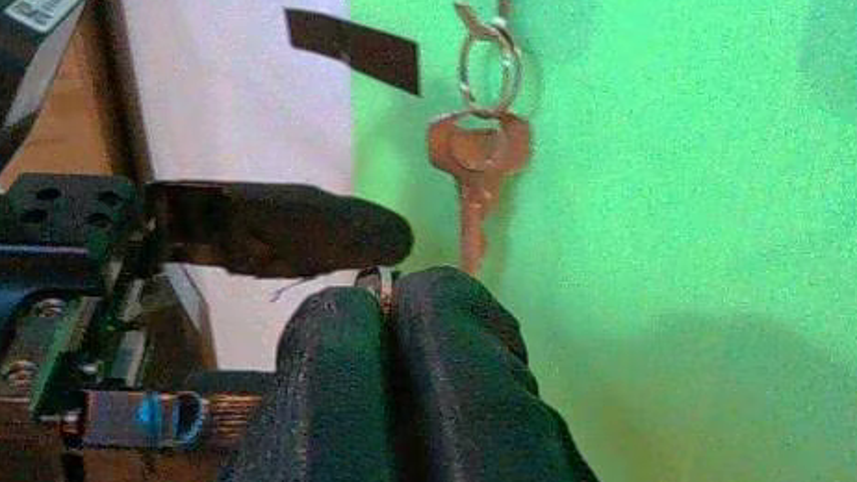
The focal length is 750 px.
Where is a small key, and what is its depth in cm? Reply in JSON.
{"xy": [479, 158], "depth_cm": 18.9}
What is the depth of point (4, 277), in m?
0.166
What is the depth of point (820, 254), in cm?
12.3
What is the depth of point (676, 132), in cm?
14.4
